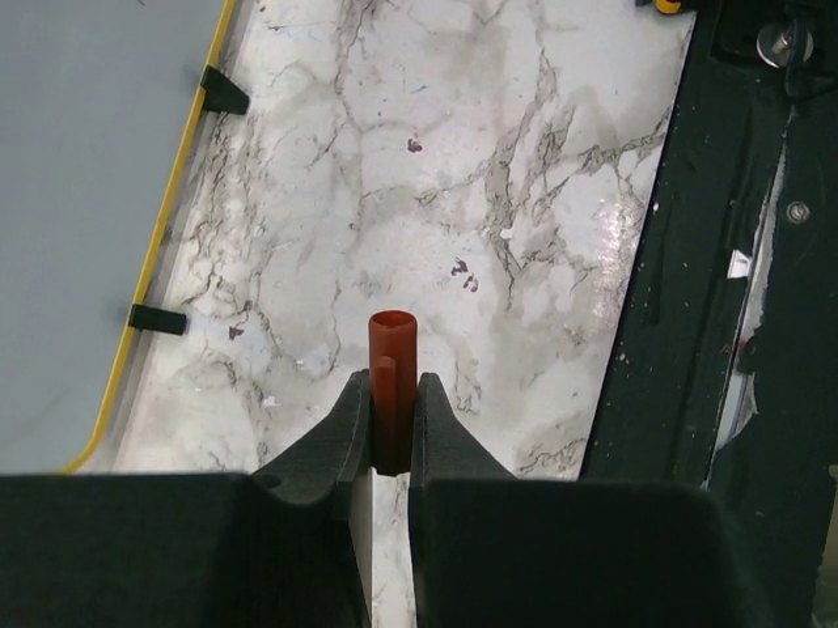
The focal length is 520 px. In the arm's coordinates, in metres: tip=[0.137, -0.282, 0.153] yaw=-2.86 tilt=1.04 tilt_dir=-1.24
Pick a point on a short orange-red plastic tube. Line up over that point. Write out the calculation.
Short orange-red plastic tube: at (390, 343)
Spot straight below the gripper: (400, 385)
Offset right in the picture ≈ 0.003 m
Offset up in the picture ≈ 0.007 m
Picture right, in the arm's axes = (cos(yaw), sin(yaw)) = (cos(-2.86), sin(-2.86)) = (-0.961, -0.278)
Picture up, in the arm's axes = (-sin(yaw), cos(yaw)) = (0.278, -0.961)
Move = offset right × picture right + offset up × picture up = 0.003 × (-0.961, -0.278) + 0.007 × (0.278, -0.961) = (-0.001, -0.008) m
Goal = tip + move = (0.137, -0.282) + (-0.001, -0.008) = (0.136, -0.290) m
Length of the move = √((-0.001)² + (-0.008)²) = 0.008 m
Lined up before the move (within 0.02 m)? 0.008 < 0.02, so yes
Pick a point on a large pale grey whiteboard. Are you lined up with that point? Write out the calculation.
Large pale grey whiteboard: at (92, 145)
Spot straight below the gripper: (400, 385)
Offset right in the picture ≈ -0.160 m
Offset up in the picture ≈ 0.117 m
Picture right, in the arm's axes = (cos(yaw), sin(yaw)) = (cos(-2.86), sin(-2.86)) = (-0.961, -0.278)
Picture up, in the arm's axes = (-sin(yaw), cos(yaw)) = (0.278, -0.961)
Move = offset right × picture right + offset up × picture up = -0.160 × (-0.961, -0.278) + 0.117 × (0.278, -0.961) = (0.186, -0.068) m
Goal = tip + move = (0.137, -0.282) + (0.186, -0.068) = (0.323, -0.350) m
Length of the move = √(0.186² + (-0.068)²) = 0.198 m
Lined up (within 0.02 m)? 0.198 ≥ 0.02, so no
